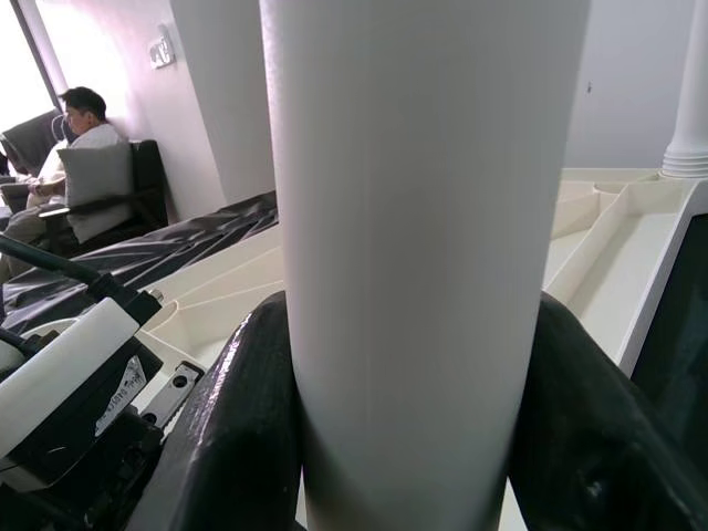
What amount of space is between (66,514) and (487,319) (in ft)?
0.564

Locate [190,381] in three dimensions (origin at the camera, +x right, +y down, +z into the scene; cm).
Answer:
(-7.4, 5.6, 20.2)

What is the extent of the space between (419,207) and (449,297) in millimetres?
11

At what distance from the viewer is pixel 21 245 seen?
150 millimetres

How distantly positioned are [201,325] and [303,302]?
0.308 m

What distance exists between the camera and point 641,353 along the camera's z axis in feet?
0.866

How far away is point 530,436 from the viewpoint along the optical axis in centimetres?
6.2

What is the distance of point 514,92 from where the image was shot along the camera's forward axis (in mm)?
52

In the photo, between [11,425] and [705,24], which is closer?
[11,425]

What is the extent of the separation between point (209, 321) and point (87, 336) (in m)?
0.223

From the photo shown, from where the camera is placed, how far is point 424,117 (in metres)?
0.051

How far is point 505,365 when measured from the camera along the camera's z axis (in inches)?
2.30

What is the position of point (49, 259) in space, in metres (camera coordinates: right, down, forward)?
(-0.102, 0.000, 0.149)

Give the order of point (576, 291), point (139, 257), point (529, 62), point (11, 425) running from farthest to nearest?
point (139, 257)
point (576, 291)
point (11, 425)
point (529, 62)

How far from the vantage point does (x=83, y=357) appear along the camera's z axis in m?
0.127

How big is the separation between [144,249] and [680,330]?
1.996ft

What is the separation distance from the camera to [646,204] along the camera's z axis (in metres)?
0.449

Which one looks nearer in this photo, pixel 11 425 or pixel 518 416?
pixel 518 416

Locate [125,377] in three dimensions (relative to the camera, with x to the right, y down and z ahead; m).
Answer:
(-0.070, 0.036, 0.135)

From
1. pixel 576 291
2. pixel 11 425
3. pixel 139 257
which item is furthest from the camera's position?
pixel 139 257

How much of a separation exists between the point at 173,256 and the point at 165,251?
0.111 ft

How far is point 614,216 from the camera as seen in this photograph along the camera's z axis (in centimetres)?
44.1
